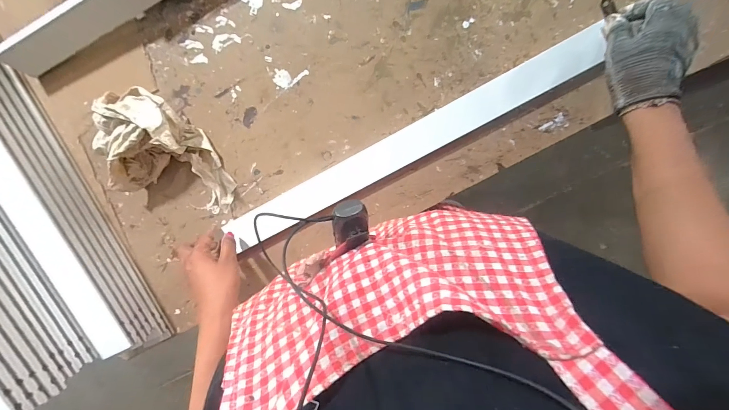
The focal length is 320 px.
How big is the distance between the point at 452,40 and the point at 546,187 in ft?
3.724

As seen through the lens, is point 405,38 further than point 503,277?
Yes

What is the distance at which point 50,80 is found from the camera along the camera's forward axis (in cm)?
51.5

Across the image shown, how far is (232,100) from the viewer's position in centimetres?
50.6

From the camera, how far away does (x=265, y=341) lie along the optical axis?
0.201 meters

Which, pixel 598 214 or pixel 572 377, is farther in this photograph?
pixel 598 214

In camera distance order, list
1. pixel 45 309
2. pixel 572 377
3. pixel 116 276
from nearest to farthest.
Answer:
1. pixel 572 377
2. pixel 45 309
3. pixel 116 276

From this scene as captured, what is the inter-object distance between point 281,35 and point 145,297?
0.492 metres

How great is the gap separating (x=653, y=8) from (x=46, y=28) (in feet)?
2.621

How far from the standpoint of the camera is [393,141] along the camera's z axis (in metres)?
0.485

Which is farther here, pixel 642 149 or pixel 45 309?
pixel 45 309

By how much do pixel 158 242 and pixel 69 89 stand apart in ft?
0.944

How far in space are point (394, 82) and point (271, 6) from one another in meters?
0.221

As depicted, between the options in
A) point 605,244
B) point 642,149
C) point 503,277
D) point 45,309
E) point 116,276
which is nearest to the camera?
point 503,277

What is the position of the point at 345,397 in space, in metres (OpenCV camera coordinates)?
(-0.010, 0.105, 0.171)

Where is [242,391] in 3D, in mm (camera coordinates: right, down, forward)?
(-70, 106, 180)

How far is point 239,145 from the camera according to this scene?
1.690 ft

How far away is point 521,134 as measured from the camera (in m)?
0.482

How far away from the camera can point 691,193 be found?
30.3 cm

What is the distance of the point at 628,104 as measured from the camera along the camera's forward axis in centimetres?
35.1

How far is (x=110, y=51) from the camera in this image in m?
0.506

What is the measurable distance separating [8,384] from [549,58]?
0.801m

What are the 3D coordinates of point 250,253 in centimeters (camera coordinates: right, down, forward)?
(-19.3, 8.2, 53.2)
